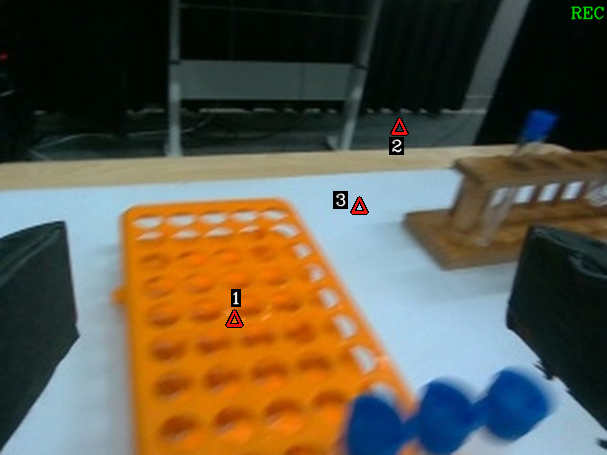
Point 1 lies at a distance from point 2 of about 94.8 in.
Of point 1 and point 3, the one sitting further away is point 3.
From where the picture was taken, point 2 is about 98.7 in away.
